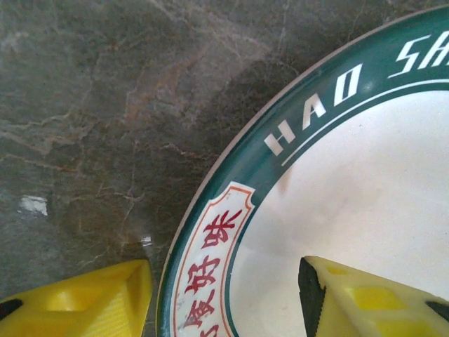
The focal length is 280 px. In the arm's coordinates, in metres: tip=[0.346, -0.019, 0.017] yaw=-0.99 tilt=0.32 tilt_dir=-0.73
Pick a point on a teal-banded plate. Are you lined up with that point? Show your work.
Teal-banded plate: at (335, 175)
Going straight down, the gripper lands at: (224, 271)
Error right in the picture ≈ 0.038 m
Error up in the picture ≈ 0.031 m
Picture right, in the arm's axes = (cos(yaw), sin(yaw)) = (cos(-0.99), sin(-0.99)) = (0.549, -0.836)
Picture up, in the arm's axes = (-sin(yaw), cos(yaw)) = (0.836, 0.549)
Move = error right · picture right + error up · picture up = 0.038 · (0.549, -0.836) + 0.031 · (0.836, 0.549) = (0.047, -0.015) m
New position = tip + move = (0.346, -0.019) + (0.047, -0.015) = (0.393, -0.034) m
Distance to move = √(0.047² + (-0.015)²) = 0.049 m
Lined up (within 0.02 m)? 0.049 ≥ 0.02, so no
